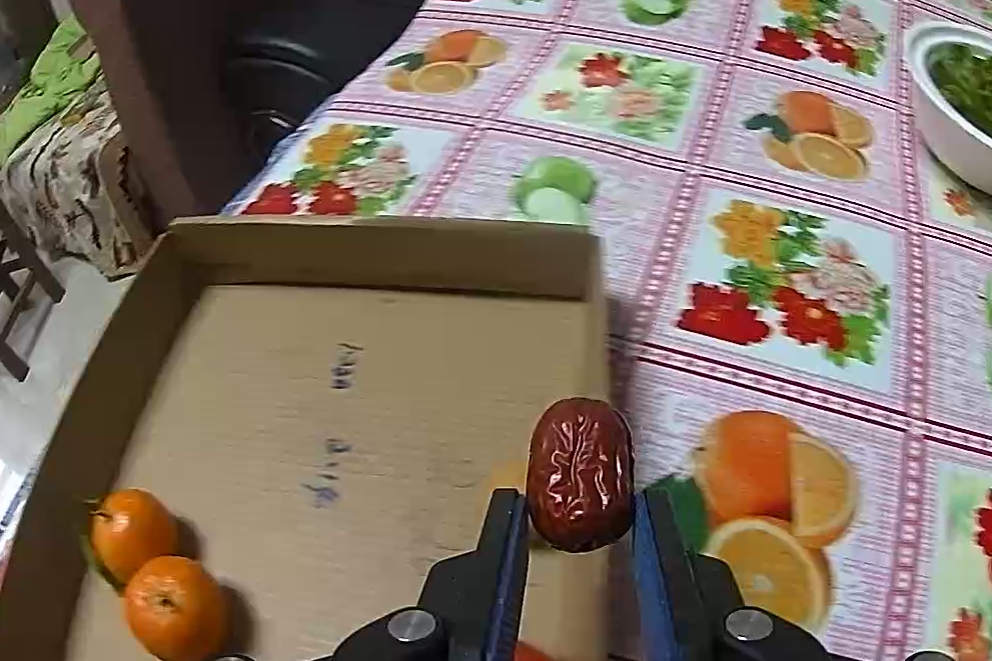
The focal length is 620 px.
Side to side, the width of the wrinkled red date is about 0.8 inches.
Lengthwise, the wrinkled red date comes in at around 1.3 inches.
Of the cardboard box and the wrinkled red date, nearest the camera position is the wrinkled red date.
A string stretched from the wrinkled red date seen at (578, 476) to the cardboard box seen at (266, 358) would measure 7.2 inches.
